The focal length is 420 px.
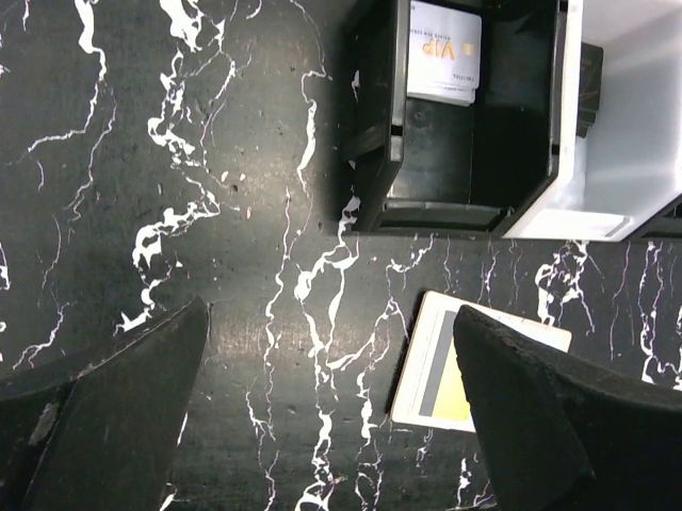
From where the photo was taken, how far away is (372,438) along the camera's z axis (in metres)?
0.323

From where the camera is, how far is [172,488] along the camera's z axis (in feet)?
0.915

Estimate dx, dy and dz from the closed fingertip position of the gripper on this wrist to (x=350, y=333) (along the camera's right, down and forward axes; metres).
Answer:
(0.014, 0.037, 0.162)

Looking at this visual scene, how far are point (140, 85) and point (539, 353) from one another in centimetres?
26.6

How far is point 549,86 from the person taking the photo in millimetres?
261

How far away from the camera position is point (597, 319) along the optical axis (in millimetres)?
388

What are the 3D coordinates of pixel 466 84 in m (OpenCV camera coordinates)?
(0.100, -0.131, 0.312)

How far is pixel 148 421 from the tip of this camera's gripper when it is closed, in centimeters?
6.7

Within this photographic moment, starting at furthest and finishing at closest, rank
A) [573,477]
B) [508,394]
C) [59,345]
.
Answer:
1. [59,345]
2. [508,394]
3. [573,477]

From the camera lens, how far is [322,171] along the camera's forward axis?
11.68 inches

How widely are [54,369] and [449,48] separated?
317 mm

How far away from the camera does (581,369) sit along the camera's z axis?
0.087 metres

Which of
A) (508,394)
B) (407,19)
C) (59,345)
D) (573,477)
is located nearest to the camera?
(573,477)

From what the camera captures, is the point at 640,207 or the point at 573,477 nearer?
the point at 573,477

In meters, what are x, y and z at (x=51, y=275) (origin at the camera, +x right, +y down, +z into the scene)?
(-0.169, 0.010, 0.249)

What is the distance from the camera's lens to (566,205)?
1.200 feet

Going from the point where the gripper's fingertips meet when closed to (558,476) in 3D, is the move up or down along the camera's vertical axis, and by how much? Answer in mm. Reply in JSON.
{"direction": "down", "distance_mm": 23}

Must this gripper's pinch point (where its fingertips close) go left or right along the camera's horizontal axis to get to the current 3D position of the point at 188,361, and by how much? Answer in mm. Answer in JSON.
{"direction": "left", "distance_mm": 44}

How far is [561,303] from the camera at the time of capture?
1.224 ft

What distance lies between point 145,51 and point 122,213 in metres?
0.101

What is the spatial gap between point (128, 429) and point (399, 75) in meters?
0.208

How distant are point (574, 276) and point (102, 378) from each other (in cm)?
39.6

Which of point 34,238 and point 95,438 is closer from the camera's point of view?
point 95,438

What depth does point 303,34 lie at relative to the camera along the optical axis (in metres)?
0.286

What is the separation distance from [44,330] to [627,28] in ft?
1.524

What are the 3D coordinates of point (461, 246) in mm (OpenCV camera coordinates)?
(103, -10, 337)

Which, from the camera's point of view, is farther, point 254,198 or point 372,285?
point 372,285
